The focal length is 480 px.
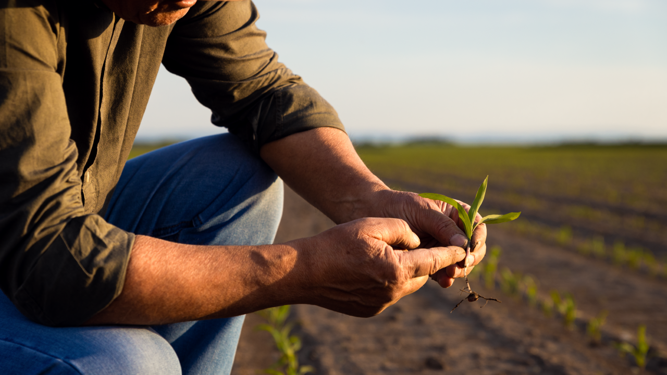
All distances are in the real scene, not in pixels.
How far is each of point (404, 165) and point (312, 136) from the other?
21501 mm

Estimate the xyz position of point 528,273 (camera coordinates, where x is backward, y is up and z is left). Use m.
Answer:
(-4.94, -0.89, -2.00)

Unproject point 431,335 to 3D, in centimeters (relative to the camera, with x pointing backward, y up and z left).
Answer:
(-319, -98, -65)

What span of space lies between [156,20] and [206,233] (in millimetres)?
735

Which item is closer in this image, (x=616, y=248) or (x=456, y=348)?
(x=456, y=348)

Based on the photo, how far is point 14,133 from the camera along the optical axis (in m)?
0.96

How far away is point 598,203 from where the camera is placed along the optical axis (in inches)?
384

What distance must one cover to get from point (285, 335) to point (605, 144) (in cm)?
5320

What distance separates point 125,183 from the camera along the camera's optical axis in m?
1.73

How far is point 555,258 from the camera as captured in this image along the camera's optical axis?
543 centimetres

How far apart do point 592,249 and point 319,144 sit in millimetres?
5217

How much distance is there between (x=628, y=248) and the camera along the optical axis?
6215mm

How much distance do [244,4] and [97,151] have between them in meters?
0.78

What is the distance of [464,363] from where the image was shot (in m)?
2.76

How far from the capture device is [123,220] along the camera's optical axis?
1665mm

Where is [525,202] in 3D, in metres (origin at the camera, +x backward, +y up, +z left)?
(-9.93, -0.31, -3.98)

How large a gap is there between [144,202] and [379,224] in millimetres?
879

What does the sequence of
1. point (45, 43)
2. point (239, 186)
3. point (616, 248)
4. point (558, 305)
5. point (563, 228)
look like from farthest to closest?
point (563, 228) > point (616, 248) > point (558, 305) > point (239, 186) > point (45, 43)

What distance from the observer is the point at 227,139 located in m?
1.81

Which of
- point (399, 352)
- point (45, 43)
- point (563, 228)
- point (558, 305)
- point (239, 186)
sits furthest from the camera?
point (563, 228)

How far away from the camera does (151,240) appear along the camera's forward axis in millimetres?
1118

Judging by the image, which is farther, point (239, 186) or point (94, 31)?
point (239, 186)

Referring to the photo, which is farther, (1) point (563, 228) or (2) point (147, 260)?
(1) point (563, 228)
